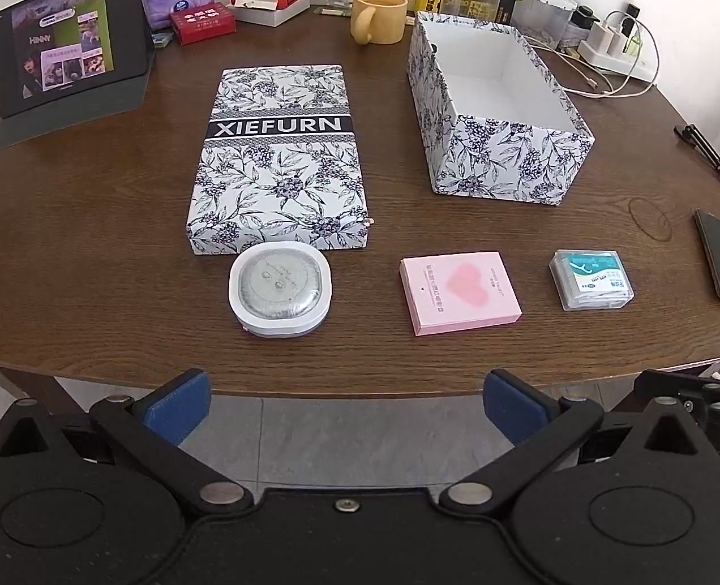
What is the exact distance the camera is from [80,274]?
34.3cm

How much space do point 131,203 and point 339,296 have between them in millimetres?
247

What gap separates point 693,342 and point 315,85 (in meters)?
0.535

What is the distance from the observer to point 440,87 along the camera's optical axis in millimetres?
387

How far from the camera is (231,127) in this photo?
0.411 m

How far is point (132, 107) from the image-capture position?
486 mm

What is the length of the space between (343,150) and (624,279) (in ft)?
1.022

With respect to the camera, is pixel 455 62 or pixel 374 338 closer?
pixel 374 338

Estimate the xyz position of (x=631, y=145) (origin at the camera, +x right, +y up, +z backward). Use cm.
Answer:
(43.7, 22.7, -54.5)

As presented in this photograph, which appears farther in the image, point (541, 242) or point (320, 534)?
point (541, 242)

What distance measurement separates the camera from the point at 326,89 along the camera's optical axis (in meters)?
0.462

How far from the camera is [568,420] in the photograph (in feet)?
0.266

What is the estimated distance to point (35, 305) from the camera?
32.0 centimetres

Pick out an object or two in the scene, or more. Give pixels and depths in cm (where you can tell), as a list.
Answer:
- heart (459, 292): 34.8 cm
- clear floss-pick box (591, 278)
- round white case (280, 290): 31.5 cm
- floral lid marked XIEFURN (282, 158): 38.9 cm
- yellow mug (380, 16): 57.2 cm
- tablet (64, 46): 45.2 cm

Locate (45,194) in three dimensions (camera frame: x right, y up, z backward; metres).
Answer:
(-0.376, 0.111, -0.393)

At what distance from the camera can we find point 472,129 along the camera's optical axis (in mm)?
358

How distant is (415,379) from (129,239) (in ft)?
0.973
